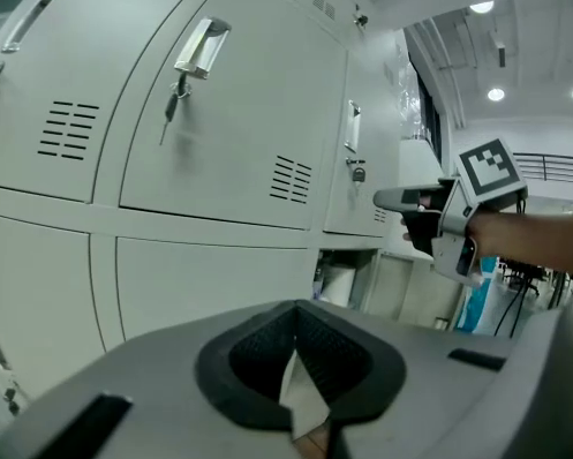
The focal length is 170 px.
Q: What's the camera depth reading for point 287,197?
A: about 0.251 metres
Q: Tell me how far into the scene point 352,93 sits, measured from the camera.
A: about 0.284 metres
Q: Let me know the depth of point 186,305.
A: about 0.194 metres
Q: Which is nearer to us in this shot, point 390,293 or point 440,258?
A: point 440,258
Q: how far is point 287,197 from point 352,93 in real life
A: about 0.269 metres
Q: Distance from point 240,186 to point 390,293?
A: about 0.475 metres
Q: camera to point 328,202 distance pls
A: about 0.299 metres
